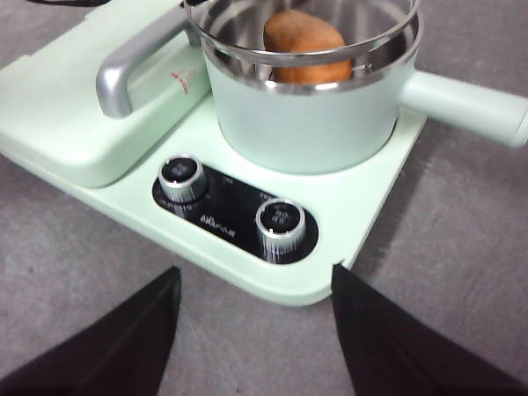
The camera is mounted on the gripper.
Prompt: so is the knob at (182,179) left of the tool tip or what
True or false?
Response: True.

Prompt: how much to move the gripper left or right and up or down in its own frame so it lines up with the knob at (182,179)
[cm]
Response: The sideways and vertical offset from the gripper's axis to the knob at (182,179) is 5.2 cm left and 3.0 cm down.

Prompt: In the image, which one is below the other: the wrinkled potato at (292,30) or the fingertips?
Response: The fingertips appear below the wrinkled potato at (292,30) in the image.

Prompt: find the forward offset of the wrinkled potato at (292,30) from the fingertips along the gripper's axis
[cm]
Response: 20.5 cm more.

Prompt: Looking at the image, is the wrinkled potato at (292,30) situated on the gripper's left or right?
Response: Looks like right.

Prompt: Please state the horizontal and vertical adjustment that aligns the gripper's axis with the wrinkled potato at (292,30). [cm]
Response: The gripper should go 2.8 cm right and 7.1 cm up.

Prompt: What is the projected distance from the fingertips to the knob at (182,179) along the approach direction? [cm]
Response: 16.7 cm along the approach axis.

